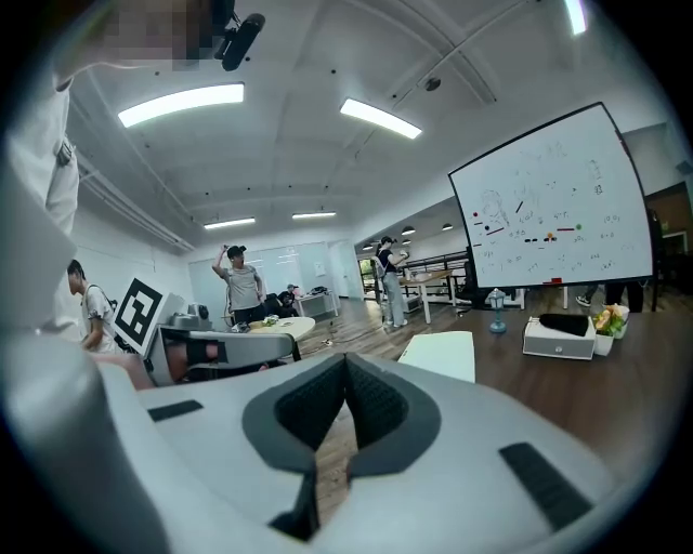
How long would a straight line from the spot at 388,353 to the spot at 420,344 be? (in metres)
My estimate is 1.627 metres.

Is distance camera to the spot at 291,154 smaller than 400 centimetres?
yes

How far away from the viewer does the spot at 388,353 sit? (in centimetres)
The camera is 197.9 centimetres from the spot at 388,353.

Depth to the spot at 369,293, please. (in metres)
It's roughly 5.668 metres from the lens.

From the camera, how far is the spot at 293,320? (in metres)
That's 1.760 metres.

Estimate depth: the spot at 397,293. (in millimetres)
Approximately 2754 millimetres.

